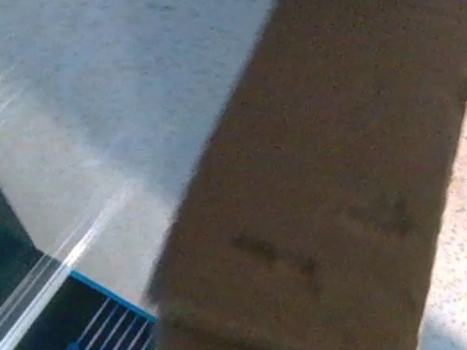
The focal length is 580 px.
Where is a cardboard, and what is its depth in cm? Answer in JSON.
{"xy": [290, 284], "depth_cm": 11.1}
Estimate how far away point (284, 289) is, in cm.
11.1
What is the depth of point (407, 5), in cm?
14.4
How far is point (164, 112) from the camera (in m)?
0.374
